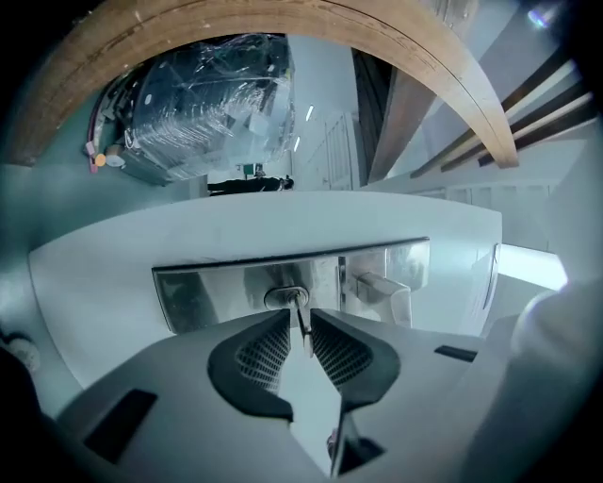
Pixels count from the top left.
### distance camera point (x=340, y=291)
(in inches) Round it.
about 5 inches

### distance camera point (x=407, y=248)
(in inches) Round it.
about 6 inches

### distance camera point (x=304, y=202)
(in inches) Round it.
about 5 inches

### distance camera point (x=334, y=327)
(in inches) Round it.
about 3 inches

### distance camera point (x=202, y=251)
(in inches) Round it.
about 4 inches

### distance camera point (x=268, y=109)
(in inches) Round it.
about 19 inches

